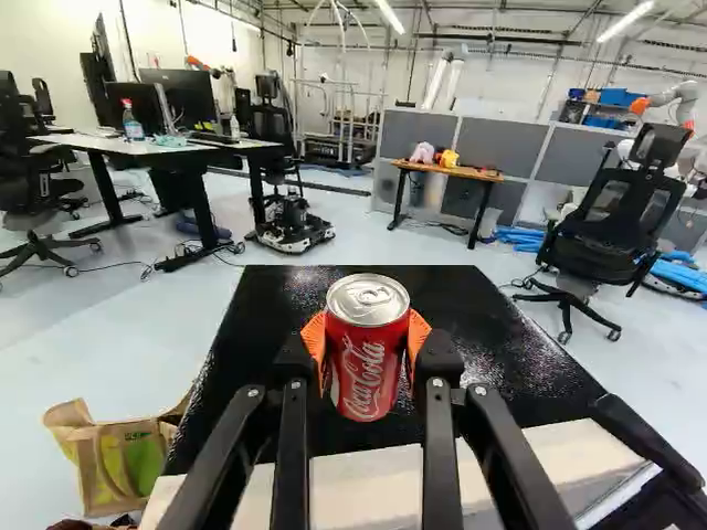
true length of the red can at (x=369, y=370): 11.3 centimeters
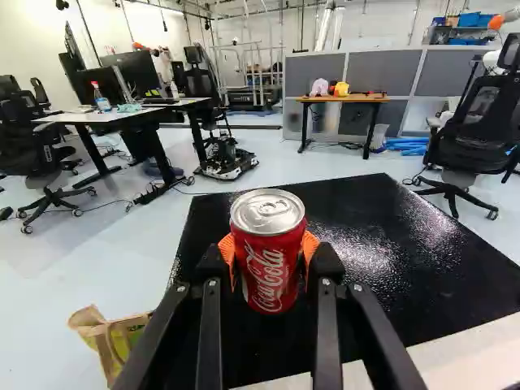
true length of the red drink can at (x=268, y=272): 11.6 centimeters
